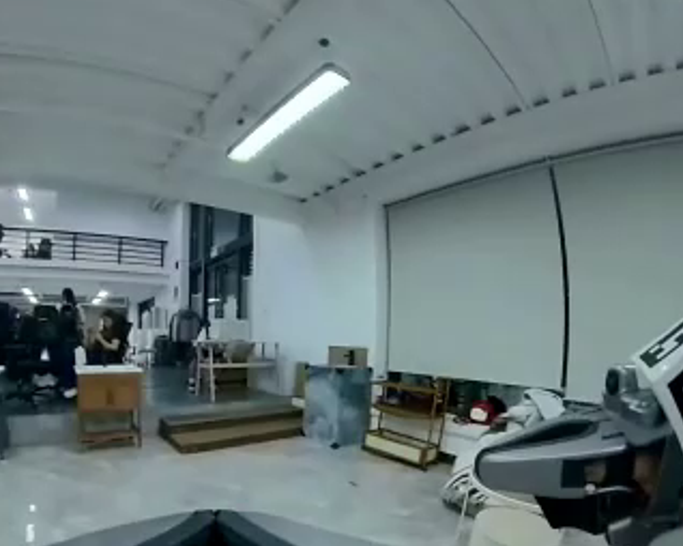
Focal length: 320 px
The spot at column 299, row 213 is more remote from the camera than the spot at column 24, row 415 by 2.73 meters.
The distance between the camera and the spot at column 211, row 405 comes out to 3.35 meters.
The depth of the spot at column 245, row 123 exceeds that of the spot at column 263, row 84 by 0.40 meters.
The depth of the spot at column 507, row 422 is 2.57 meters.
